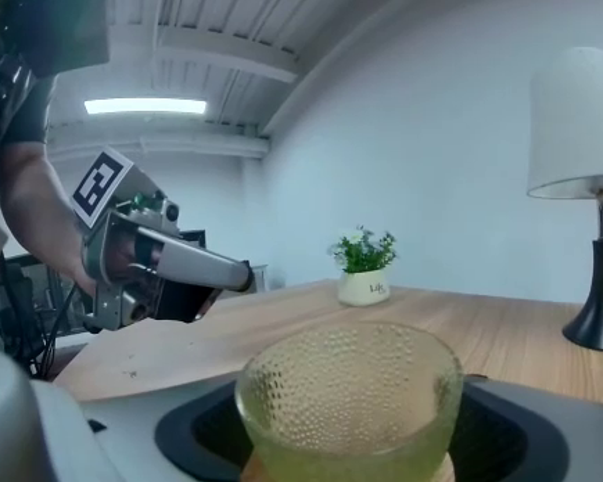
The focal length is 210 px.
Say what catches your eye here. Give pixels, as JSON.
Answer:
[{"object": "cup", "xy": [347, 427]}]

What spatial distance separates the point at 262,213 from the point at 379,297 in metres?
2.301

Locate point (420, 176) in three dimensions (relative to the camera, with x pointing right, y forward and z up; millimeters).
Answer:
(507, 822, 301)

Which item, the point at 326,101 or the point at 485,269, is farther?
the point at 326,101

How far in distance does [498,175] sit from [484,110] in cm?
25.9

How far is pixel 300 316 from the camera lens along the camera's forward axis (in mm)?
349

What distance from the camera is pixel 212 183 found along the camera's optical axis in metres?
2.652

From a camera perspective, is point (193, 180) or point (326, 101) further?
point (193, 180)

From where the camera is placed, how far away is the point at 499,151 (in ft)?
1.689

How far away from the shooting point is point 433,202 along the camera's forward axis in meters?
0.779

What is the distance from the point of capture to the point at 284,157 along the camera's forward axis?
6.460 feet

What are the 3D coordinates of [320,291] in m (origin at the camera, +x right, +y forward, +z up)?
(0.048, 0.532, -0.130)

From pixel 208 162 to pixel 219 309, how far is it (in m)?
2.647

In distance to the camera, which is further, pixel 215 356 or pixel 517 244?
pixel 517 244

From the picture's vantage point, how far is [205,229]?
8.528 ft

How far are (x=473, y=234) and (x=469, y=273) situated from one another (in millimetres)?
156

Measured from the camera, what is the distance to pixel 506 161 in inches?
19.59

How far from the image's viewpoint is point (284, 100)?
1767 mm
